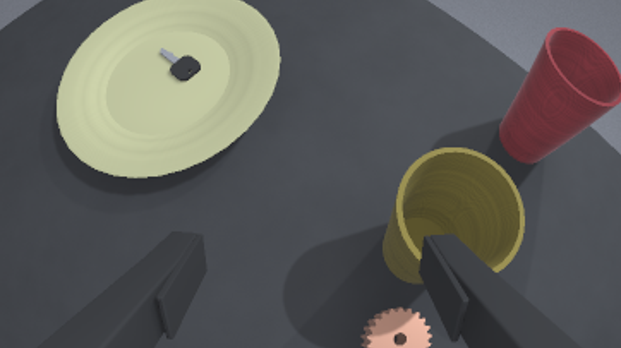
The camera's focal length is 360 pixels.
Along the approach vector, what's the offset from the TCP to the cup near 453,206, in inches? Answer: 4.4 in
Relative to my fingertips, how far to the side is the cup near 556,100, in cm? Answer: Right: 16.0 cm
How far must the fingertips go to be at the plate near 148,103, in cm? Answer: 23.9 cm
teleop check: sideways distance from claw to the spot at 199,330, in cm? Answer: Left: 7.4 cm
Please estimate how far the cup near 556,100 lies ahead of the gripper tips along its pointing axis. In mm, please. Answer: 109 mm
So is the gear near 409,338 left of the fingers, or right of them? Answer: Right
